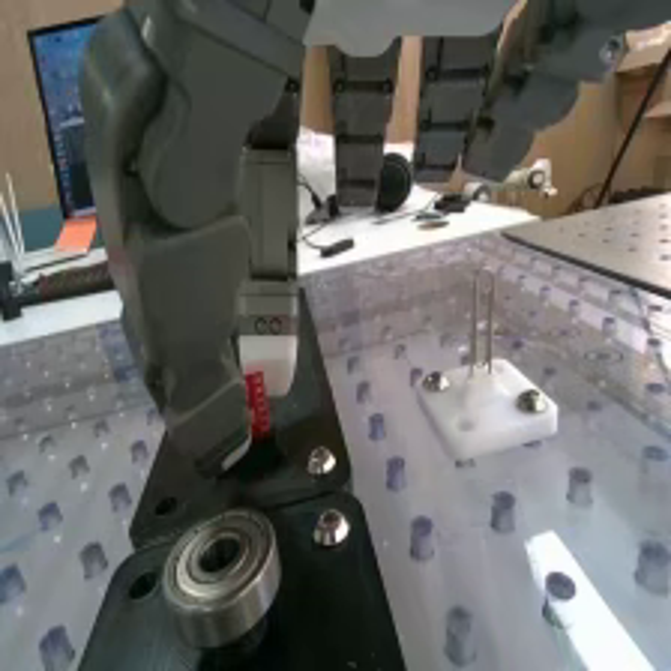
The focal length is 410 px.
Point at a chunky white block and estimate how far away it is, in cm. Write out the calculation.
Pixel: (477, 414)
Opposite edges: (478, 369), (500, 450)
Size in pixels = √((500 - 478)² + (450 - 369)²) = 84 px
True size ≈ 3.1 cm
Depth = focal length · true size / size in pixels = 410 · 3.1 / 84 = 15.1 cm
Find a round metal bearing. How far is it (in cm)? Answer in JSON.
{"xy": [223, 576], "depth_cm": 8.3}
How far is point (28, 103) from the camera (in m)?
2.22
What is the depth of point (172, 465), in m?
0.15
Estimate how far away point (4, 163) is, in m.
2.26
